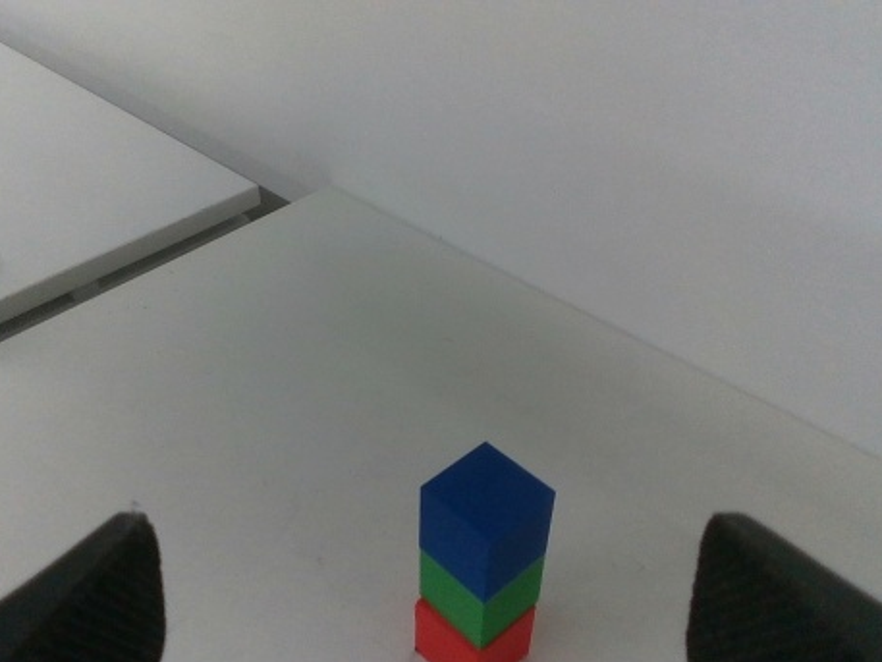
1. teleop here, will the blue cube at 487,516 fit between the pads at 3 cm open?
no
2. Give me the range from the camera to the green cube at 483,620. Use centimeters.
around 46.8 cm
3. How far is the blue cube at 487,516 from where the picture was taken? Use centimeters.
around 43.3 cm
